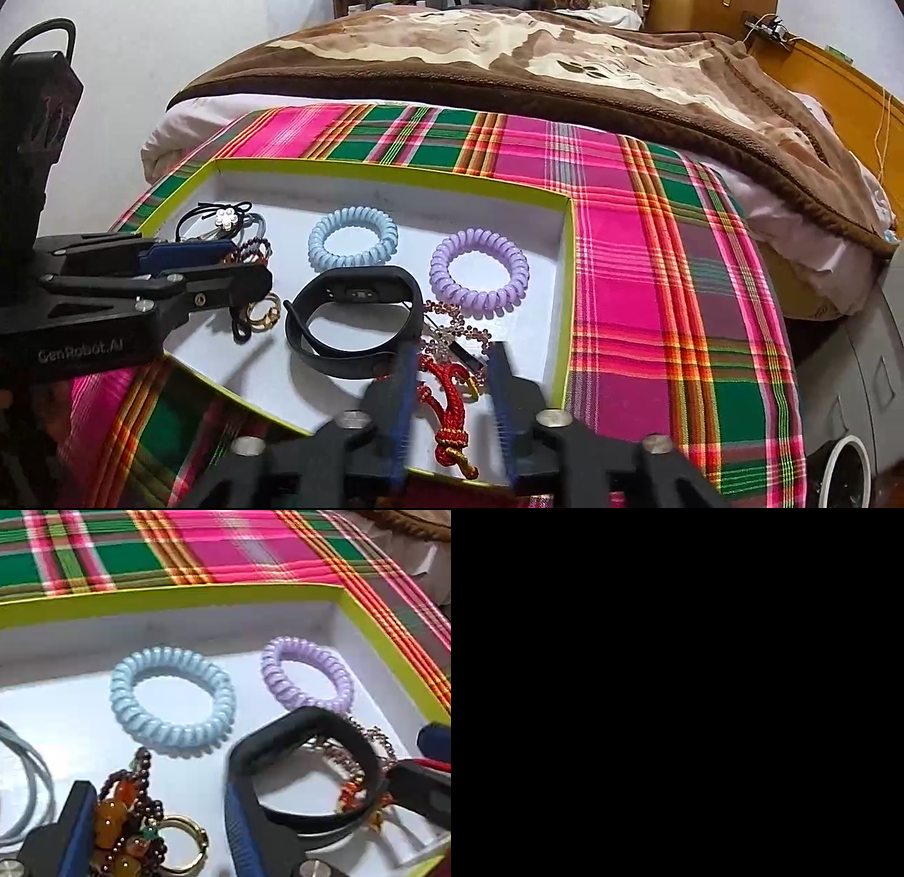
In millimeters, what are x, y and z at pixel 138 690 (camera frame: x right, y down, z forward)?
(-38, -1, 180)

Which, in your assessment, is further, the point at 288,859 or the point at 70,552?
the point at 70,552

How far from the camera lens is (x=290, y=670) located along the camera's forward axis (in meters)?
0.223

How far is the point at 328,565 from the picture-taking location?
0.322 m

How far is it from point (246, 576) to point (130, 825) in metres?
0.204

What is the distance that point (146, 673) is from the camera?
185 mm

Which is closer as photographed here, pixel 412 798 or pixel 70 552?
pixel 412 798

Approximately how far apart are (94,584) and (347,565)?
217 mm

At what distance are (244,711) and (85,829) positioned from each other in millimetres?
109

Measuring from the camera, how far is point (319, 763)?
18.9 centimetres

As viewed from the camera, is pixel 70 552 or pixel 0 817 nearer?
pixel 0 817

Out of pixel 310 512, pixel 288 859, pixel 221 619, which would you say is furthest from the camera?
pixel 310 512

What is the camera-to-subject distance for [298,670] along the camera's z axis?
0.739 ft

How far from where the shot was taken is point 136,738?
16.3 centimetres

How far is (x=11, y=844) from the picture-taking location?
0.389ft

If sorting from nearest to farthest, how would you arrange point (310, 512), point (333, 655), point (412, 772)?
point (412, 772) < point (333, 655) < point (310, 512)

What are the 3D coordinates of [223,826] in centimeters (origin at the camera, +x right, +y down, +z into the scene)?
(0.0, 5.0, 15.3)

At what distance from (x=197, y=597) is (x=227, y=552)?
11.1cm

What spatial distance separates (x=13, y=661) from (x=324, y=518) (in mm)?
340

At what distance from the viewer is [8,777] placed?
134 millimetres

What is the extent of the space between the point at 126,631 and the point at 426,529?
2.371 feet

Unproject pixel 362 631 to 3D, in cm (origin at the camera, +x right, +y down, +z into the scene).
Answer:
(8.1, -3.6, 23.3)

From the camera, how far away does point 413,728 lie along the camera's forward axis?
21.2 centimetres
